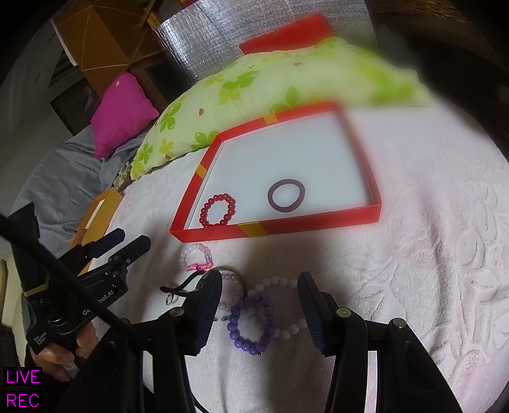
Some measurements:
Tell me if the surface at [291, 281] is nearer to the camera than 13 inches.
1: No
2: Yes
2

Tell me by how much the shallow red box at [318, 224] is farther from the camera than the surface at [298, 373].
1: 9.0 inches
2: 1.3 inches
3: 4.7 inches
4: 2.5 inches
4

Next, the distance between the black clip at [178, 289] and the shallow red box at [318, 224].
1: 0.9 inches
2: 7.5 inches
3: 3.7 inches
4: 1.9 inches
2

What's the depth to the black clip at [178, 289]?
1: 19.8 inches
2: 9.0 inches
2

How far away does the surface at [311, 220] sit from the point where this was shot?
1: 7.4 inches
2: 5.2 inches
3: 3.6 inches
1

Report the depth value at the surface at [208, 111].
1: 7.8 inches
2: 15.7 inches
2

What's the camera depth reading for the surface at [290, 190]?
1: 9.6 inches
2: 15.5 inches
1

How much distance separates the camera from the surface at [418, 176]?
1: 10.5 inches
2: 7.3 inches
2

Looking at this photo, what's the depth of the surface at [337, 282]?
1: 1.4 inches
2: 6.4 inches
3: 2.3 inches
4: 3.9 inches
2

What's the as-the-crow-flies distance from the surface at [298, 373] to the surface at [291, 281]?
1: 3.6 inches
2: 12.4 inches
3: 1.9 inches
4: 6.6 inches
1

